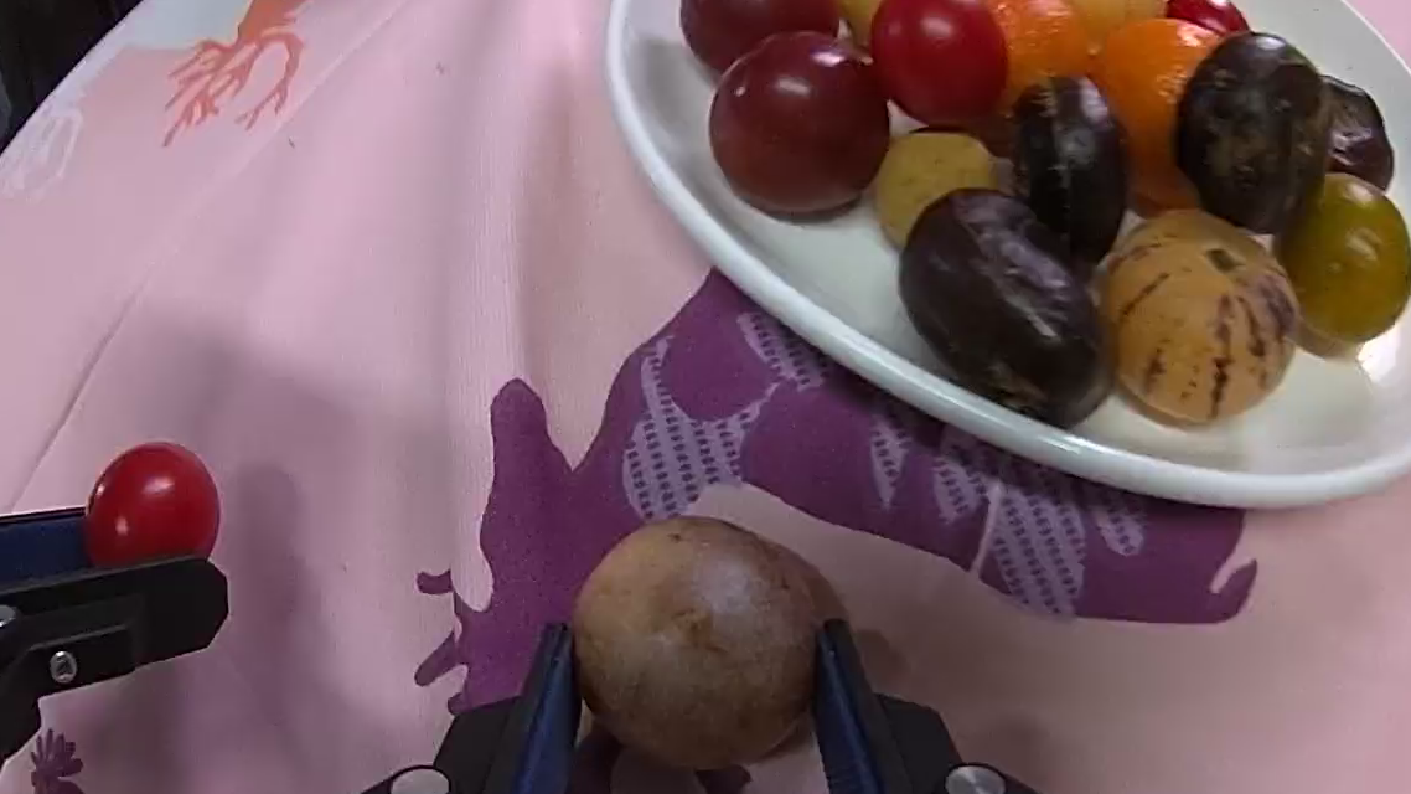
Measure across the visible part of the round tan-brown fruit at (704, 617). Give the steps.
Real size ~ 3.9 cm
Edges: (662, 761), (731, 525)
Apparent size = sqrt((731 - 662)**2 + (761 - 525)**2) = 246 px
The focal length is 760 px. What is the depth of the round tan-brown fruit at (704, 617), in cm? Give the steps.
Depth = focal length * real size / apparent size = 760 * 3.9 / 246 = 12.0 cm
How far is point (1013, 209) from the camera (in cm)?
12.1
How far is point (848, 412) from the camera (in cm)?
15.2
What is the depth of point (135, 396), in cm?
18.0
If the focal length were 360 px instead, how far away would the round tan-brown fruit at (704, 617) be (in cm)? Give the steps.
Depth = focal length * real size / apparent size = 360 * 3.9 / 246 = 5.7 cm
